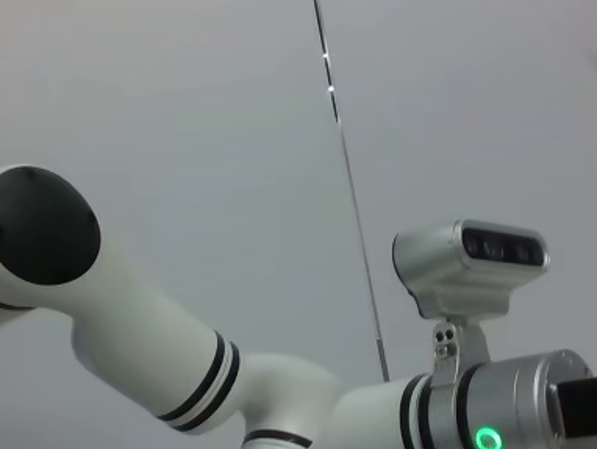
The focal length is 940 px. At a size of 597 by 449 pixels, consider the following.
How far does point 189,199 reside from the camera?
0.864 metres

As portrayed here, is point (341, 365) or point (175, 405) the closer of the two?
point (175, 405)

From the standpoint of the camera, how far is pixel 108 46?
0.875 metres

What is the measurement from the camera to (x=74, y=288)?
0.472m

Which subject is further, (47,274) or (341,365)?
(341,365)

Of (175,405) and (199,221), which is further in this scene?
(199,221)

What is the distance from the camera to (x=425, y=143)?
87.5cm

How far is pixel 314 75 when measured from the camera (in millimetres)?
878

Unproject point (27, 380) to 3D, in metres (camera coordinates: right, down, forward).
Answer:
(-0.241, 0.139, 0.834)

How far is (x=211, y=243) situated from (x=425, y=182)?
0.669 feet

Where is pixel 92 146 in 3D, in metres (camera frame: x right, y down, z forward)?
(-0.187, -0.071, 0.865)

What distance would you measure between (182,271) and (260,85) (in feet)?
0.607

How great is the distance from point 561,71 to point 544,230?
0.147 meters

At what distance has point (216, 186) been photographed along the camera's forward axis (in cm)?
86.6

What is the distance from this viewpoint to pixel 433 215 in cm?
87.0

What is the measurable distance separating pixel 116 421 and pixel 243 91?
0.320m

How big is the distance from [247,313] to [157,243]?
0.105 metres

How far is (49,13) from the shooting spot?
2.874ft

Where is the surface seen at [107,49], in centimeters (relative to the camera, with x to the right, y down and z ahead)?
(-17.5, -15.9, 87.5)

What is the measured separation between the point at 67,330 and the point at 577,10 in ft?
1.799

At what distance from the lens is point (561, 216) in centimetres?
87.2
